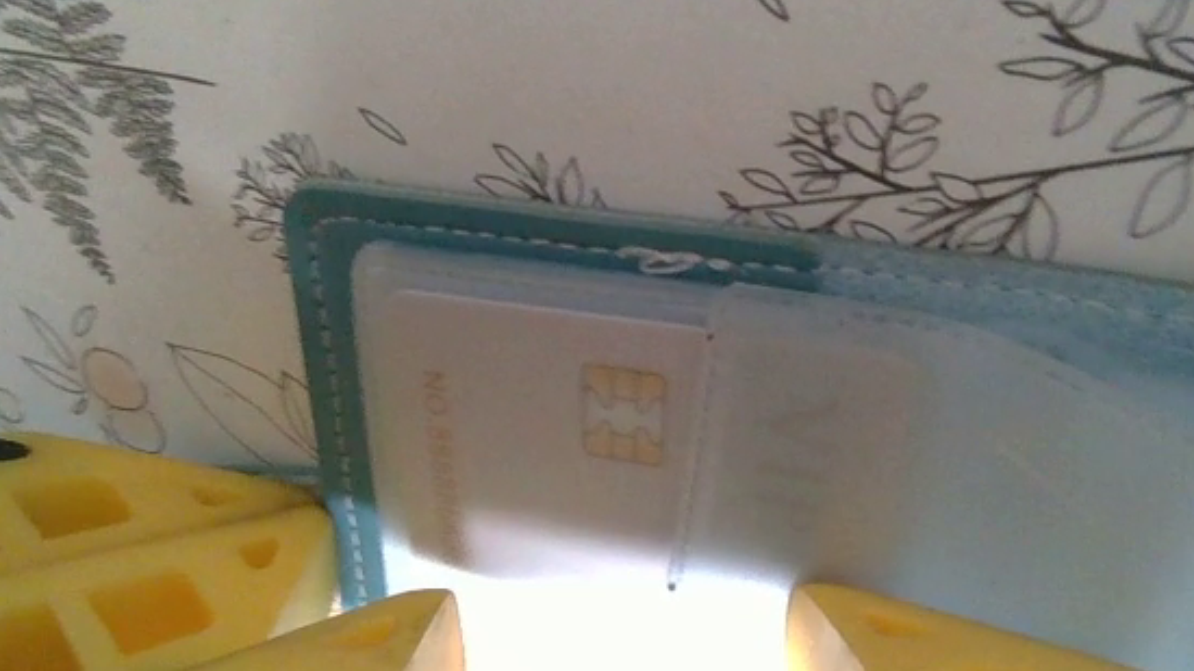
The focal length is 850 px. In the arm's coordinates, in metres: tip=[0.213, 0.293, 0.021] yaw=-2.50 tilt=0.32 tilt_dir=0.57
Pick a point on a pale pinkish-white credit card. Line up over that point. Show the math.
Pale pinkish-white credit card: at (539, 444)
Where the gripper would land: (641, 599)
Offset right in the picture: about -0.011 m
Offset up in the picture: about 0.019 m
Picture right, in the arm's axes = (cos(yaw), sin(yaw)) = (cos(-2.50), sin(-2.50)) = (-0.801, -0.598)
Picture up, in the arm's axes = (-sin(yaw), cos(yaw)) = (0.598, -0.801)
Move = offset right * picture right + offset up * picture up = -0.011 * (-0.801, -0.598) + 0.019 * (0.598, -0.801) = (0.020, -0.009) m
Goal = tip + move = (0.213, 0.293) + (0.020, -0.009) = (0.233, 0.284) m
Distance to move = sqrt(0.020^2 + (-0.009)^2) = 0.022 m
Lined up before the move (within 0.02 m)? 0.022 >= 0.02, so no
